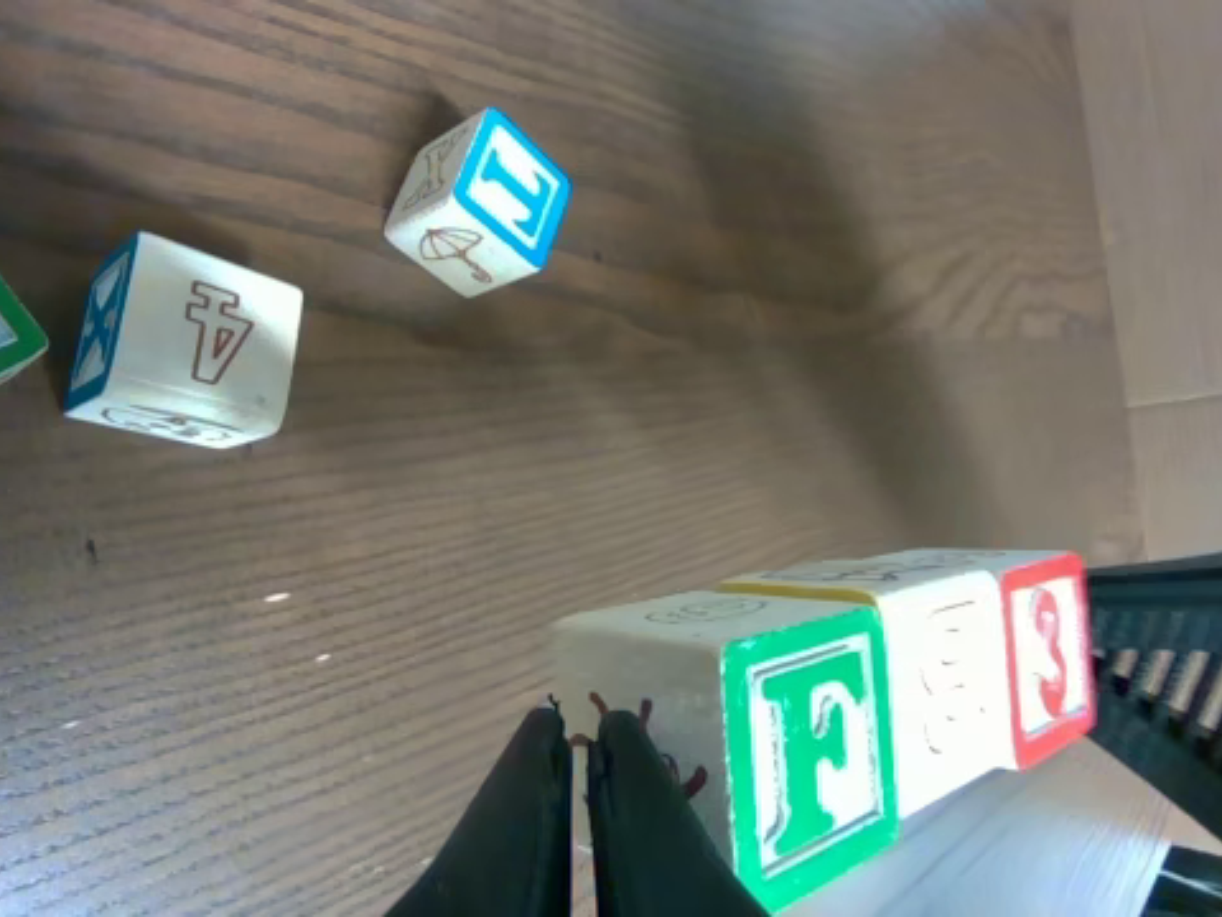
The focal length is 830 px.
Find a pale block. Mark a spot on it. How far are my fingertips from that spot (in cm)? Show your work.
Where the fingertips would meet: pixel (576, 753), depth ≈ 9.5 cm
Pale block: pixel (184, 360), depth ≈ 14.1 cm
Ahead = object depth - fingertip depth = 14.1 - 9.5 = 4.6 cm
Right of the fingertips ≈ -6.8 cm
Down from the fingertips ≈ -5.1 cm
Total distance = √(ahead² + right² + down²) = √(4.6² + (-6.8)² + (-5.1)²) = 9.7 cm
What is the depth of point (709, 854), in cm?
6.2
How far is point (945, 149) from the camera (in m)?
0.49
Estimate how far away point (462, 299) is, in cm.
22.4
